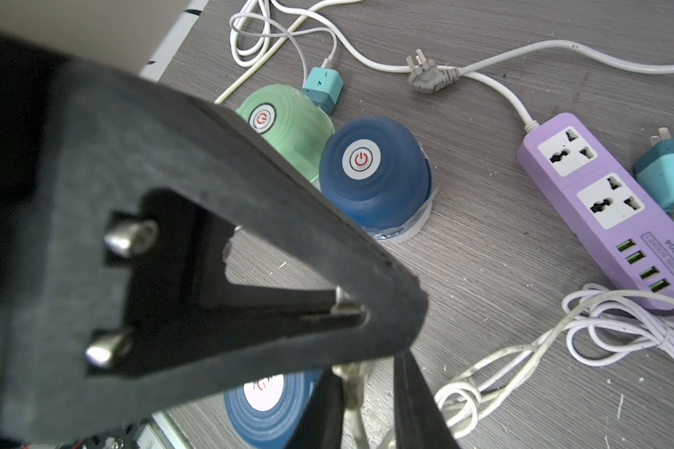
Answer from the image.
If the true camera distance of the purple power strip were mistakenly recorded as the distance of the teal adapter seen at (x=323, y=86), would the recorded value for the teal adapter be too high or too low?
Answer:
too low
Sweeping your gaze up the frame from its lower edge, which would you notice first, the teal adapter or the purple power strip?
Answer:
the purple power strip
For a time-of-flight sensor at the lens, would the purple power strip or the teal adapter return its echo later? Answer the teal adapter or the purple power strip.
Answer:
the teal adapter
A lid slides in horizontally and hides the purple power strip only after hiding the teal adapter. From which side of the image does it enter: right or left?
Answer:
left
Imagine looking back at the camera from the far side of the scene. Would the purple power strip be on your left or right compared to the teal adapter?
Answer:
left
